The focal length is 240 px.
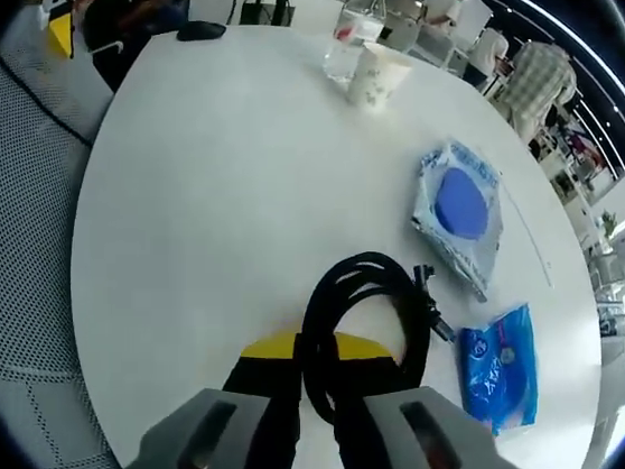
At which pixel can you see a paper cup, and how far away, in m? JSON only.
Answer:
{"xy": [375, 77], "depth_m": 0.221}

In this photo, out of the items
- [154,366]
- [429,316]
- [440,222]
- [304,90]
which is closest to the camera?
[154,366]

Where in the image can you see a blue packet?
(500, 366)

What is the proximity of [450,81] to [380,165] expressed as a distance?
2.232 ft

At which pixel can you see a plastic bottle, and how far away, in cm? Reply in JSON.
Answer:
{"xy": [354, 40], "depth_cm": 23.1}

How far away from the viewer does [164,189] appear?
15.3cm

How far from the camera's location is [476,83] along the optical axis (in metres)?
1.903

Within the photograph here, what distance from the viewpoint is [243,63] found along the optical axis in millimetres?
269

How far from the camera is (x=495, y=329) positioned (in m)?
0.147

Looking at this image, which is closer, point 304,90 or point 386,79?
point 386,79

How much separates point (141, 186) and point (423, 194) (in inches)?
9.75

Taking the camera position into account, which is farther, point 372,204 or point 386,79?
point 386,79

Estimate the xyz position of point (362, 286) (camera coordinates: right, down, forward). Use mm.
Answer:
(33, 35, 153)

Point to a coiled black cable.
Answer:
[360,310]

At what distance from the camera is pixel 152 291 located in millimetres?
120

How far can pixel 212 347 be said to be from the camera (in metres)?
0.117

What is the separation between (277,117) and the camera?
221 millimetres

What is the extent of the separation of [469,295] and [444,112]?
0.367 metres

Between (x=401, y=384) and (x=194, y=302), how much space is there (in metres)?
0.119

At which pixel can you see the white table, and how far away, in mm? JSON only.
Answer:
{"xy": [212, 214], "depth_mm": 155}

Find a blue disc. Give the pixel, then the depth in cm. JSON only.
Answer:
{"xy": [460, 209], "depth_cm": 21.3}

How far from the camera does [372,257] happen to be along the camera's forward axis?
158mm

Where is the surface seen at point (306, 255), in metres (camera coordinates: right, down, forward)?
(-0.004, 0.014, 0.160)
